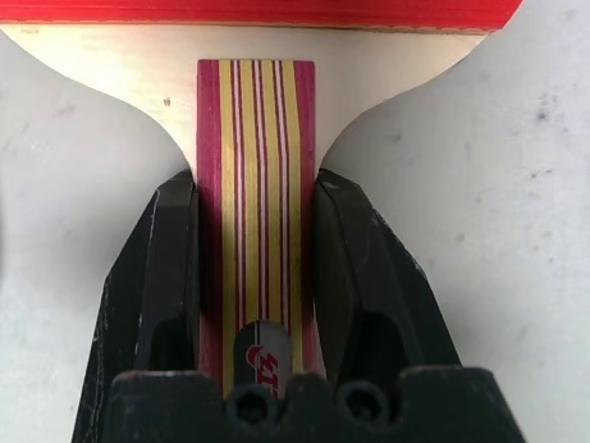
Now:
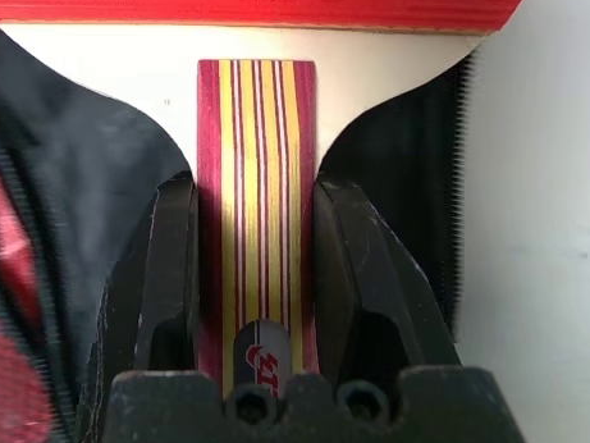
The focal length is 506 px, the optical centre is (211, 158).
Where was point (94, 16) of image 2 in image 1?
moved
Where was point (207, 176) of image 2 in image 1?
moved
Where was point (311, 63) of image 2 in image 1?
moved
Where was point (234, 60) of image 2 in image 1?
moved
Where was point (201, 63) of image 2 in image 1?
moved
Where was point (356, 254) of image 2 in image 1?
on the gripper
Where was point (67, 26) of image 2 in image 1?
moved
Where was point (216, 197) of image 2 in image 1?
moved
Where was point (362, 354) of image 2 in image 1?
on the gripper
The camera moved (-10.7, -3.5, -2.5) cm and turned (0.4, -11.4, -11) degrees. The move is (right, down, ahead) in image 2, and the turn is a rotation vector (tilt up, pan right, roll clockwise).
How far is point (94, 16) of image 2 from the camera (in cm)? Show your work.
Match in image 1: it moved, so can't triangulate
Depth by eye ≈ 10.4 cm
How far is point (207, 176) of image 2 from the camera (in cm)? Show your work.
Match in image 1: it moved, so can't triangulate
Depth by eye ≈ 11.2 cm
